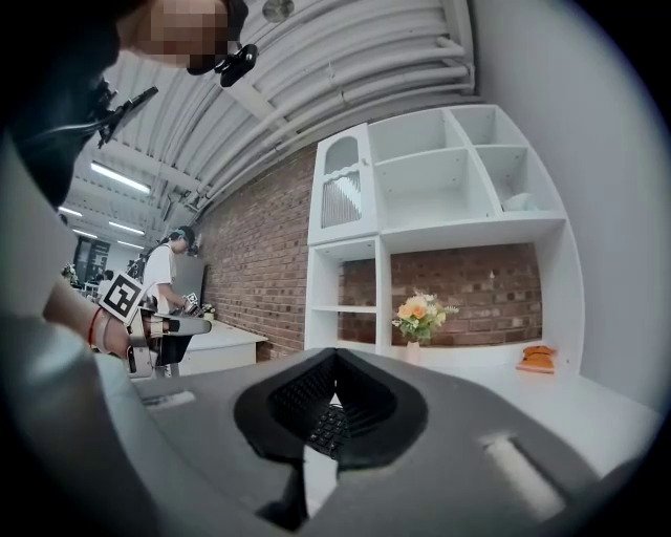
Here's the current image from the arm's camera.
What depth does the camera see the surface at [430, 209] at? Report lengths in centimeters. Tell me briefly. 68 centimetres or so.
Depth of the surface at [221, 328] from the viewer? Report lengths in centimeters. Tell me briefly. 115 centimetres, roughly.
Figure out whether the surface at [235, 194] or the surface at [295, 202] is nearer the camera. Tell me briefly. Going with the surface at [295, 202].
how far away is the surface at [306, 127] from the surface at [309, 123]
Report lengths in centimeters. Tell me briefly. Just about 5 centimetres.
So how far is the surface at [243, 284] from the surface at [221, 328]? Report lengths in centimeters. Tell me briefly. approx 45 centimetres
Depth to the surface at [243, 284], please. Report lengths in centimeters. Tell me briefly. 137 centimetres, roughly.
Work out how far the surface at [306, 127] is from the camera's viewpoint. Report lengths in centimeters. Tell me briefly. Somewhere near 121 centimetres.
